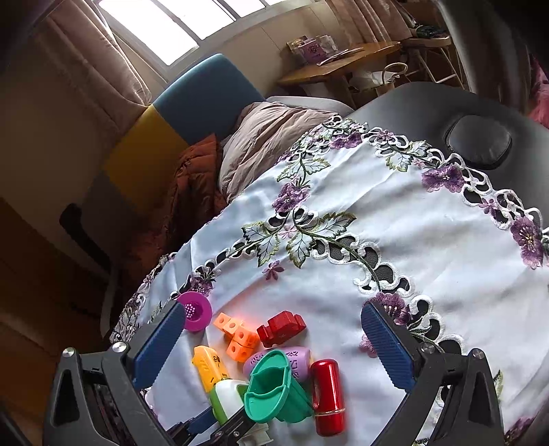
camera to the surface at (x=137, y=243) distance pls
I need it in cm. The surface at (x=137, y=243) sits about 73.7 cm away.
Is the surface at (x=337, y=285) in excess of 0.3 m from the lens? nope
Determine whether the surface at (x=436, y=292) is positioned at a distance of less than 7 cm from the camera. nope
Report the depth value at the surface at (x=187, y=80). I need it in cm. Approximately 64.7 cm.
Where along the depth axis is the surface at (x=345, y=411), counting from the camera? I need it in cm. I'd estimate 12.9 cm.
